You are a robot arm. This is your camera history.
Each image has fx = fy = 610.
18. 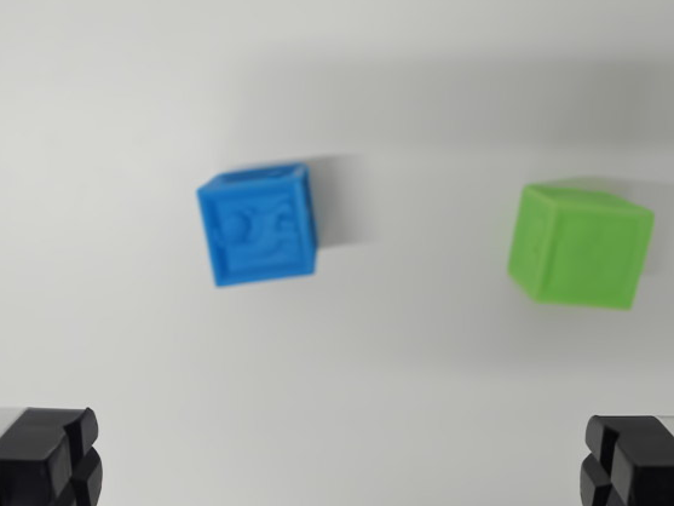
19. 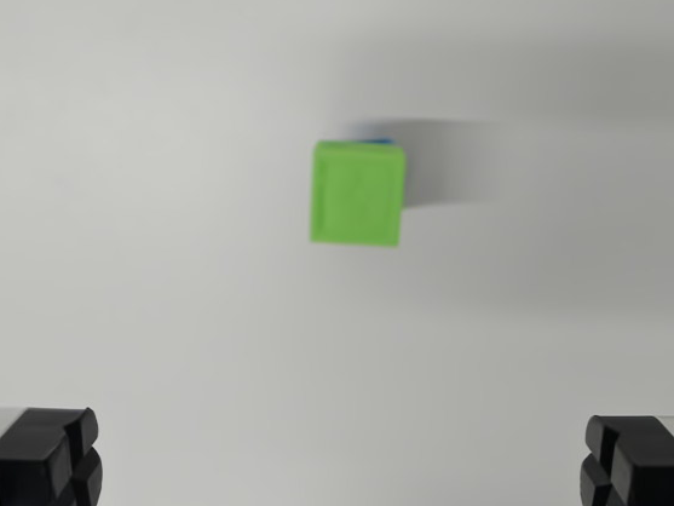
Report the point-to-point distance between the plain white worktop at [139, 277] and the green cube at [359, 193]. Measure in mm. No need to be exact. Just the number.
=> 220
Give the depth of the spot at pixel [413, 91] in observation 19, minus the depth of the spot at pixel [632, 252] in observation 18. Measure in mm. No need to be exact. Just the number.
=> 127
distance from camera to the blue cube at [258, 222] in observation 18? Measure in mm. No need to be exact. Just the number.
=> 324
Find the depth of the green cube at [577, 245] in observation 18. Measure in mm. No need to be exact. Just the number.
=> 320
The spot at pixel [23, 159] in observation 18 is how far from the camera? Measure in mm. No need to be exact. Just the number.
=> 364
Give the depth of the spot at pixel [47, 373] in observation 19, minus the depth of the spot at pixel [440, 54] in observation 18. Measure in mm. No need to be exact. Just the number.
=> 165
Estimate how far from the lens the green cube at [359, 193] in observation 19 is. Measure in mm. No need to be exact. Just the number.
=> 359
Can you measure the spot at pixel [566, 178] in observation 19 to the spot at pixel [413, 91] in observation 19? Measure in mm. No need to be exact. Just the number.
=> 132
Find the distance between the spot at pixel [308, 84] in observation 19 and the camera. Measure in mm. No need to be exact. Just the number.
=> 447
